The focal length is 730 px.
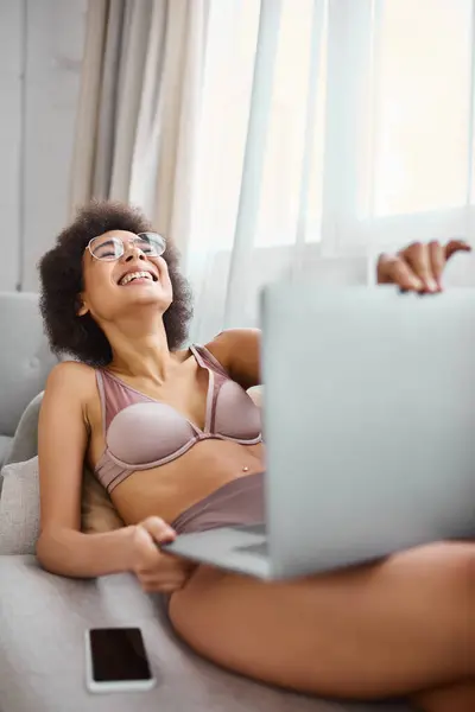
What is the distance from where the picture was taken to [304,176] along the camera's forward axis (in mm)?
1892

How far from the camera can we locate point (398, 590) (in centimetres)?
71

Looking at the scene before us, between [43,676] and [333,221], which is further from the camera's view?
[333,221]

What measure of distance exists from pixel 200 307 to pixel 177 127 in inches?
26.3

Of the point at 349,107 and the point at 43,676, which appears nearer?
the point at 43,676

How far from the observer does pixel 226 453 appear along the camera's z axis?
1162mm

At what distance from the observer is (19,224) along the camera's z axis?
3613mm

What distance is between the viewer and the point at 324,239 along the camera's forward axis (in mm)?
1888

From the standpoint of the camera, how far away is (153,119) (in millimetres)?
2607

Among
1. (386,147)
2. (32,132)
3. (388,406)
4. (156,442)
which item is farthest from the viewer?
(32,132)

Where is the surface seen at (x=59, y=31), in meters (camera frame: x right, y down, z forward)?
(-0.86, -1.58, 3.57)

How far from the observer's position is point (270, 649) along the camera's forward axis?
784 mm

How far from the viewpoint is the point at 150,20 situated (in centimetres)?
270

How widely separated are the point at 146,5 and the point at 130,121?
42 cm

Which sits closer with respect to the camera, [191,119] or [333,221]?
[333,221]

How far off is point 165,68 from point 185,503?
1.84 meters

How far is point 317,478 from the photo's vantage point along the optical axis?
0.65 meters

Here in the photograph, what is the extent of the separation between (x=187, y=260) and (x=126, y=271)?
3.61 feet

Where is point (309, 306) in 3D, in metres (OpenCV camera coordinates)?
(0.06, -0.04, 0.65)

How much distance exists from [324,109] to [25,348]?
4.33 ft

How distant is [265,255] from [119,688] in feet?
4.90

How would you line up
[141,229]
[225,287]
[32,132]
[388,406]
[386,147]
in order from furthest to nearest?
[32,132] > [225,287] > [386,147] > [141,229] > [388,406]

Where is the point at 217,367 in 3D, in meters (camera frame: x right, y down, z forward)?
(-0.04, 0.02, 1.35)
